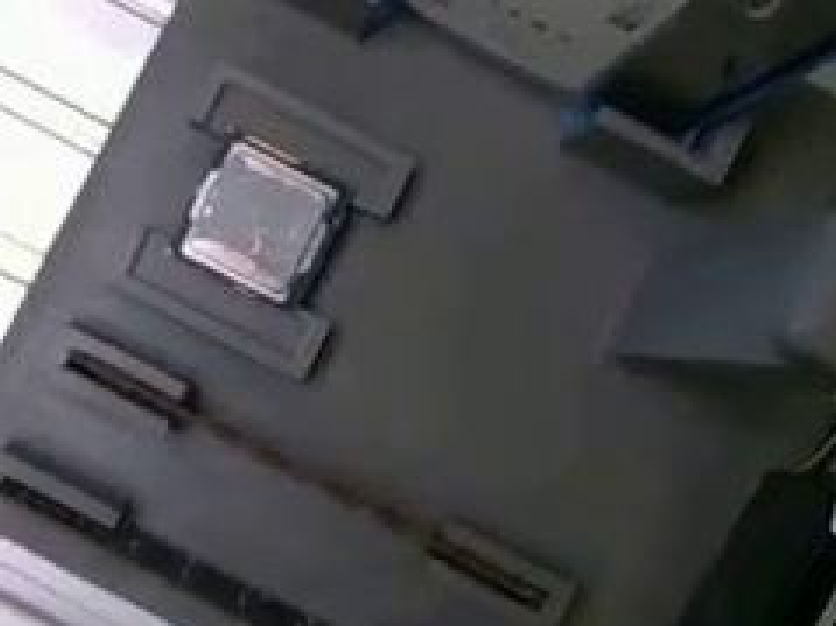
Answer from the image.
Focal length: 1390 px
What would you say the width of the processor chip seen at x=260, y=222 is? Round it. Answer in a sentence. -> The real-world width of the processor chip seen at x=260, y=222 is close to 3 cm.
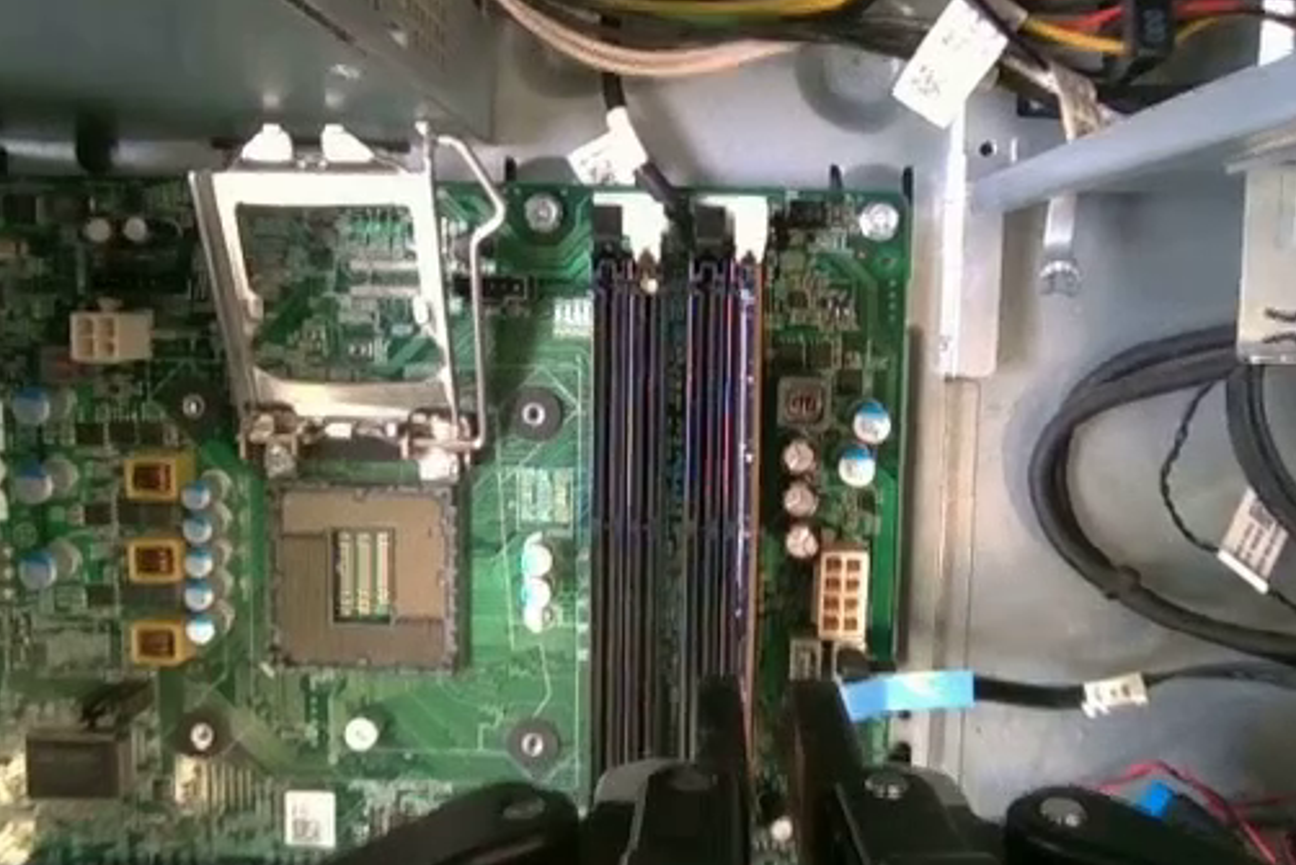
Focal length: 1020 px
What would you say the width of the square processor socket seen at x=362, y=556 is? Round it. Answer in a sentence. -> The real-world width of the square processor socket seen at x=362, y=556 is close to 4 cm.
